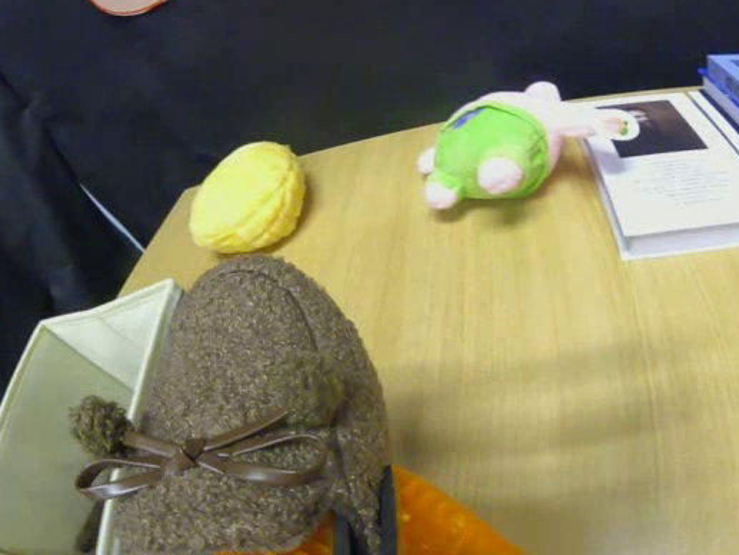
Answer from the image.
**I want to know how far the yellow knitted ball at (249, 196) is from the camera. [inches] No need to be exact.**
approximately 22 in

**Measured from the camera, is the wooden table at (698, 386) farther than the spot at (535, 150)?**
no

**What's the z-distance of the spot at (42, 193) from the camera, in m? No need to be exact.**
approximately 0.85 m

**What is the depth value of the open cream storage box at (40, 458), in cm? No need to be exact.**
approximately 31 cm

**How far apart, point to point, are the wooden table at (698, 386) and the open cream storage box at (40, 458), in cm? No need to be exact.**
approximately 54 cm

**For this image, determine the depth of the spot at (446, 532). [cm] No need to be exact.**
approximately 10 cm

